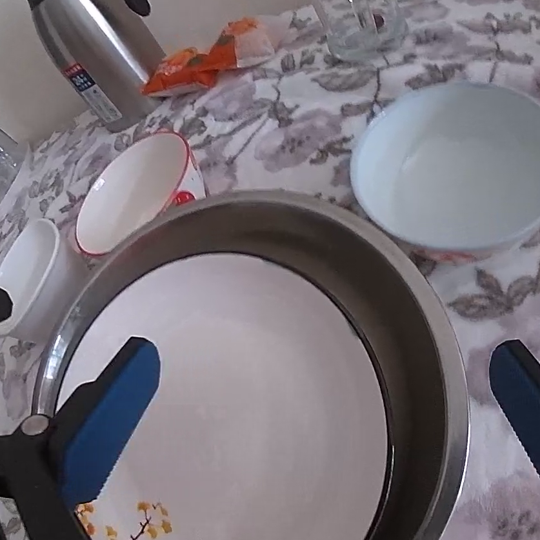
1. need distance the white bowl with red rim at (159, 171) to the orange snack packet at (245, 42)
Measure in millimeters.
182
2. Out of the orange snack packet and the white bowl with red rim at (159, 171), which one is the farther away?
orange snack packet
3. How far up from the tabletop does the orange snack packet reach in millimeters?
39
